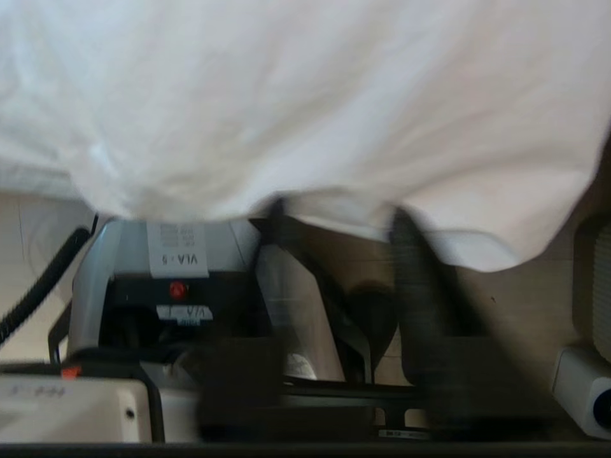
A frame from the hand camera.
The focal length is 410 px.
Compute the depth of the spot at (323, 250) in camera coordinates. Approximately 0.861 metres.
Depth-wise, which is further back, the spot at (196, 53) or the spot at (325, 352)? My answer is the spot at (325, 352).
The spot at (174, 121) and the pale grey robot housing at (105, 278): which one is nearer to the camera? Closer: the spot at (174, 121)
Is distance camera to the spot at (223, 112) smaller than 0.09 metres? Write 1 for yes and 0 for no. 0
How long would a straight line from the spot at (323, 250) to the pale grey robot housing at (105, 278) be? About 0.411 metres apart.
When you look at this photo, can you tell me which of the two, the spot at (425, 108) or the spot at (168, 327), is positioned farther away from the camera that took it? The farther one is the spot at (168, 327).
